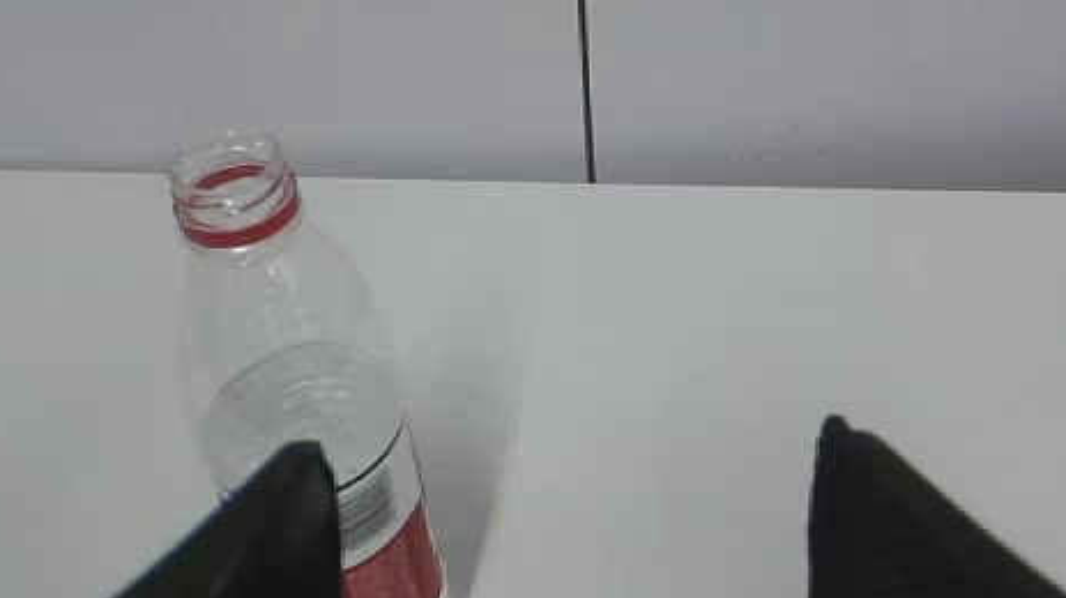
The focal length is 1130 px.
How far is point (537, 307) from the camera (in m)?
0.57
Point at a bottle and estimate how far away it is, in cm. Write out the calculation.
Location: (291, 380)
Edge pixels: (204, 453), (402, 385)
Size in pixels = √((402 − 204)² + (453 − 385)²) = 209 px
Real size ≈ 5.6 cm
Depth = focal length × real size / size in pixels = 1130 × 5.6 / 209 = 30.3 cm
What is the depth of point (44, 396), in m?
0.54
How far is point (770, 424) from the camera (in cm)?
50.3
